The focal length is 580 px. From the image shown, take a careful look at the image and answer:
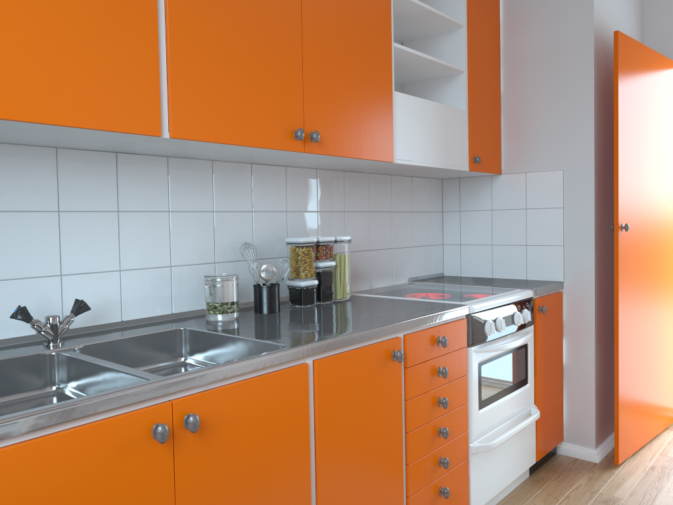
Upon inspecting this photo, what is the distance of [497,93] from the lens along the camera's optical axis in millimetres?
3010

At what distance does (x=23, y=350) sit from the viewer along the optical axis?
1.50m

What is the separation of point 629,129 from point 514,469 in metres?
1.66

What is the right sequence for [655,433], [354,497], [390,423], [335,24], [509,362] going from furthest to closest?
[655,433], [509,362], [335,24], [390,423], [354,497]

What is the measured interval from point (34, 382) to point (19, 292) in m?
0.28

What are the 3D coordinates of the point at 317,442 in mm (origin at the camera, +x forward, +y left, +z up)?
(1537, 3, -518)

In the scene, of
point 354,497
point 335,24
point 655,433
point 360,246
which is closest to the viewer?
point 354,497

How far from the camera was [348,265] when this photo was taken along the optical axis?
2353 millimetres

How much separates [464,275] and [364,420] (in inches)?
67.9

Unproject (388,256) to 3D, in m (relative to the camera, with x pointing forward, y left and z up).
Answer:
(2.92, -0.35, -0.05)

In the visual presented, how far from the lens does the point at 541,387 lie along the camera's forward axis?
105 inches

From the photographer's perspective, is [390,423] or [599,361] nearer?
[390,423]

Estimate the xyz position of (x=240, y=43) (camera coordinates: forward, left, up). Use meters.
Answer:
(1.73, 0.23, 0.60)

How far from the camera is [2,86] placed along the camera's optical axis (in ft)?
4.07

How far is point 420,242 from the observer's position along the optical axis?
10.3ft

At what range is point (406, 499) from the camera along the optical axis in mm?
1872

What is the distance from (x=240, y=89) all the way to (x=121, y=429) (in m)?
1.03

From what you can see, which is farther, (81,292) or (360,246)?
(360,246)

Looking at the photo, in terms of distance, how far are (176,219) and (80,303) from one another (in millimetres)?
488

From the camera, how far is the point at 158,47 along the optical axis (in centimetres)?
152

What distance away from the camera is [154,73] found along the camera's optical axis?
4.97ft

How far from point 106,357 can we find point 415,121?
5.09ft

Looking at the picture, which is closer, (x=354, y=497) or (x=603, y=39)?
(x=354, y=497)
